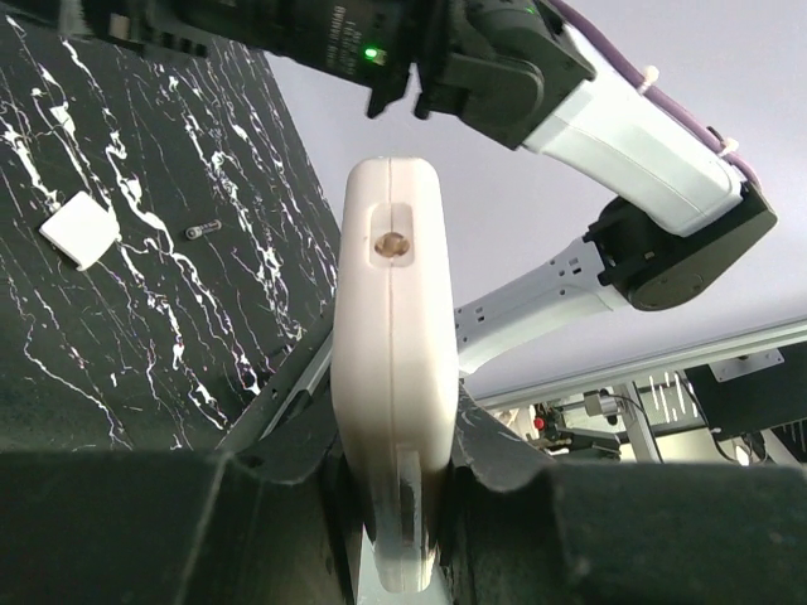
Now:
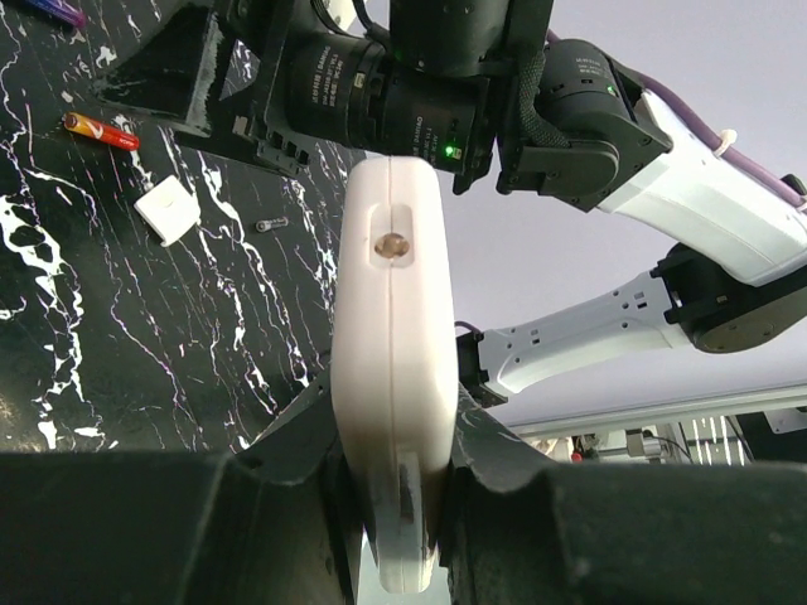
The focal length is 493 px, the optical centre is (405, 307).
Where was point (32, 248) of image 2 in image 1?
out of view
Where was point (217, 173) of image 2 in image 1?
[135, 181]
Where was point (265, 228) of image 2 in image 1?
[196, 235]
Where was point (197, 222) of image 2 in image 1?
[117, 239]
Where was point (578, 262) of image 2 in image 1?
[525, 235]
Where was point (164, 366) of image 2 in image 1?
[95, 400]
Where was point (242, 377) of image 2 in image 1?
[186, 396]
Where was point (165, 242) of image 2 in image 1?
[82, 266]
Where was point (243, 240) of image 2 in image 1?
[173, 250]
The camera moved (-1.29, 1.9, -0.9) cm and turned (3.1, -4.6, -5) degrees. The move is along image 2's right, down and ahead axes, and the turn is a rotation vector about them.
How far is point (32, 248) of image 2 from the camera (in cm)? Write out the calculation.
Same point in image 1: out of view, so can't triangulate
Estimated depth ≈ 24.9 cm
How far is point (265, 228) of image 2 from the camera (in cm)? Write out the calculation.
Same point in image 1: (196, 235)
Lens distortion: small
With the camera's turn undone = (196, 235) rotated by (-3.1, 4.6, 5) degrees = (248, 248)
Shift in y = 248 - 228 = 20 px
Pixels from centre = 248 - 307 = -59 px
Depth = (focal length · move down - pixels from centre · move ahead) / shift = (493 · 1.9 - (-59) · (-0.9)) / 20 = (936.7 - 53.1) / 20 = 883.6 / 20 = 44.2 cm
